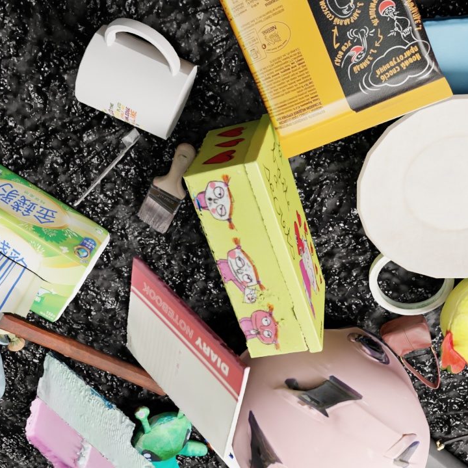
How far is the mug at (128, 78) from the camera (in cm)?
54.6
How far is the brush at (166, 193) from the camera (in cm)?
62.4
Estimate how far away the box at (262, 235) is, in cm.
60.4
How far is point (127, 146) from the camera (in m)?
0.54
